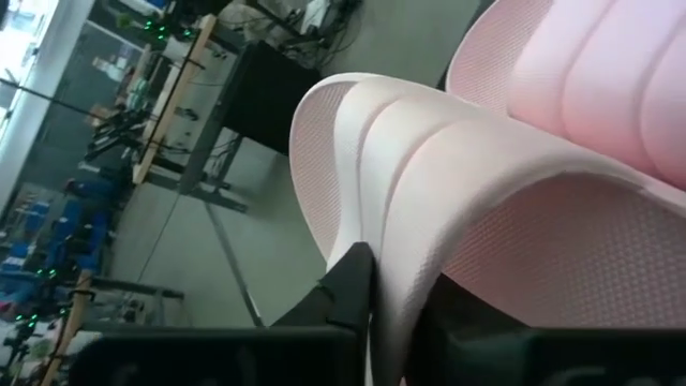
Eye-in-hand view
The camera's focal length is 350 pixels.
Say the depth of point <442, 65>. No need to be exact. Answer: 1.67m
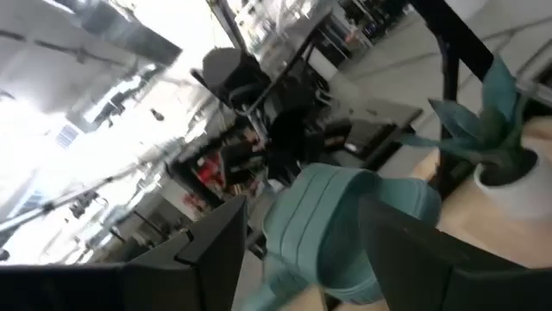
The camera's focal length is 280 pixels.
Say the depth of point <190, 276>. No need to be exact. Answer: 0.06m
